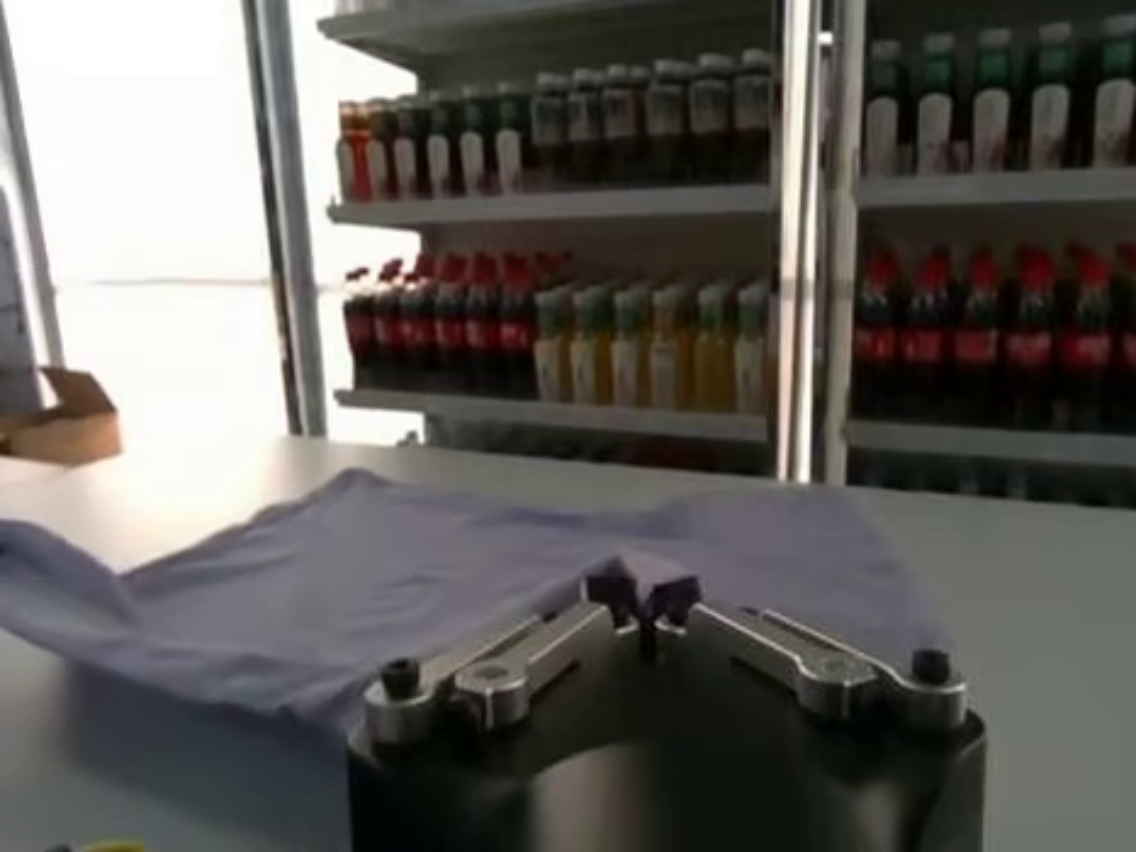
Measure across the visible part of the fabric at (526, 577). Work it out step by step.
Actual size ≈ 55.0 cm
Endpoints: (24, 639), (877, 535)
Size in the image = sqrt((877 - 24)^2 + (639 - 535)^2) = 859 px
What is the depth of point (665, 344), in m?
1.316
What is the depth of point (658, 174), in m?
1.324
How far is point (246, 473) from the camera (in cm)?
83.8
